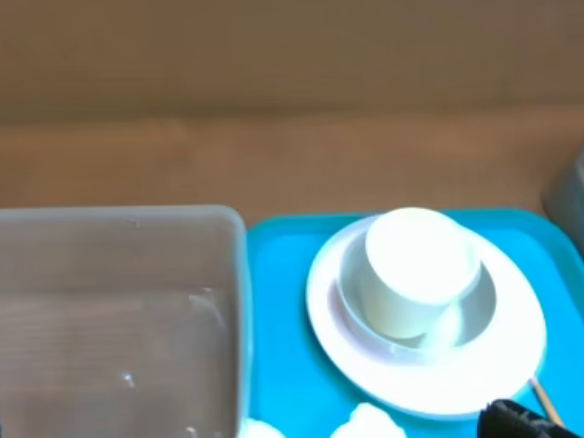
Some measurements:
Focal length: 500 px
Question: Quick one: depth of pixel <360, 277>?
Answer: ~0.388 metres

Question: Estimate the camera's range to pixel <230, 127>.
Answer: ~0.592 metres

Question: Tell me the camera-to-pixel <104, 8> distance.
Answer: ~0.500 metres

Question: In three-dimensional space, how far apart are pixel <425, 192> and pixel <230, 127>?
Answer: ~0.231 metres

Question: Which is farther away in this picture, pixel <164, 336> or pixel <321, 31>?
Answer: pixel <321, 31>

